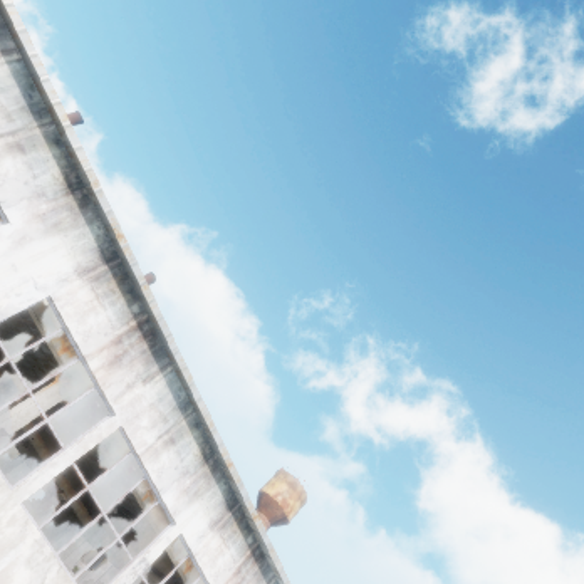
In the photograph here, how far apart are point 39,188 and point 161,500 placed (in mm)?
9440

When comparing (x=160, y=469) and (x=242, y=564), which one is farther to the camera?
(x=242, y=564)

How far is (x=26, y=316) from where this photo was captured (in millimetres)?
21396

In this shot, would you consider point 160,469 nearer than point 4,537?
No

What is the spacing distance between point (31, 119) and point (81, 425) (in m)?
17.6

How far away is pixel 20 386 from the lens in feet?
106

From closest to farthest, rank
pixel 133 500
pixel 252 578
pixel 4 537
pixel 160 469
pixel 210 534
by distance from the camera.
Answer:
pixel 4 537 < pixel 160 469 < pixel 210 534 < pixel 252 578 < pixel 133 500

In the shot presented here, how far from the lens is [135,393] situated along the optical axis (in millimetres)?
16206

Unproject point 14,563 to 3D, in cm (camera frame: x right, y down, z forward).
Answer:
(-619, 607, 1482)

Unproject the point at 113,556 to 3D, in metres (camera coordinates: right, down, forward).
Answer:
(-8.36, 12.71, 30.83)

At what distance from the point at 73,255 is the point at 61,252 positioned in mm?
289

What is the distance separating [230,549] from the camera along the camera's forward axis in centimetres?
1907

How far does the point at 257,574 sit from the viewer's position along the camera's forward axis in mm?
19955

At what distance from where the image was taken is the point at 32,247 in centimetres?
1400

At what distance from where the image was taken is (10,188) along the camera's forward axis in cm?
1350

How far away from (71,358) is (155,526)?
6828 millimetres

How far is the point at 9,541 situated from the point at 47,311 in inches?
231

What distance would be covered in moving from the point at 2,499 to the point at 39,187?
7.26 meters

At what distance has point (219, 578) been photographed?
18875 mm

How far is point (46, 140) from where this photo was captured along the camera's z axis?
13808 mm

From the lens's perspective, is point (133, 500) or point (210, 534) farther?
point (133, 500)

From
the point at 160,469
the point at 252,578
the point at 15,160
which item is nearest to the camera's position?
the point at 15,160

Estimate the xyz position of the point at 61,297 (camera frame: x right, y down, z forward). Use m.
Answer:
(-5.50, -0.05, 14.59)
